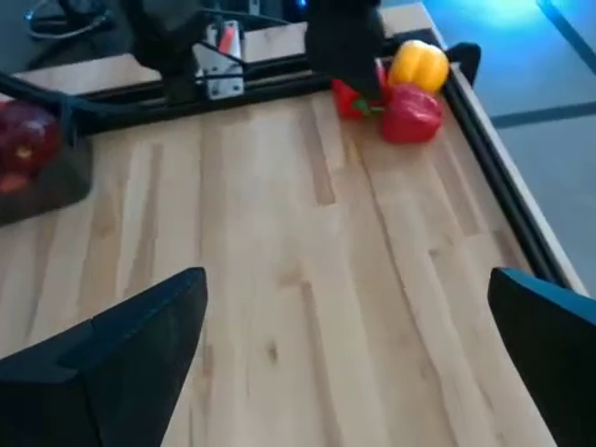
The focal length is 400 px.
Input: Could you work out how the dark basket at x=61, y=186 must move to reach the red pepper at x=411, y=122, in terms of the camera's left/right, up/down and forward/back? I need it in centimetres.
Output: 43.7 cm right, then 7.9 cm up, then 0.3 cm back.
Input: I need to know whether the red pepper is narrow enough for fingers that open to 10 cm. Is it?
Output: Yes.
